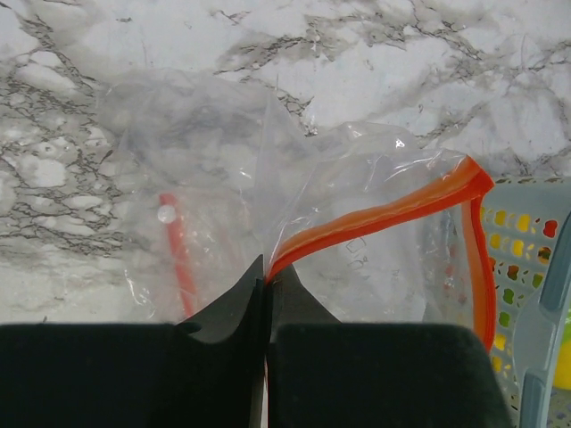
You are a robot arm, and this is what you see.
Camera distance of the spot at (171, 195)? Answer in mm. Return JSON.
Answer:
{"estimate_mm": 297}
For this image, determine the depth of the spot at (252, 164). Answer in mm. Return JSON.
Answer:
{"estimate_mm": 319}
The spot at (294, 308) or the spot at (299, 139), farther from camera? Return JSON.
Answer:
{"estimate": "spot at (299, 139)"}
Is it the case that the spot at (84, 278) lies farther from the camera than the spot at (498, 78)? Return JSON.
Answer:
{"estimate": false}
Estimate depth: the spot at (173, 321). Answer in mm. Return JSON.
Answer:
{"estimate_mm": 317}
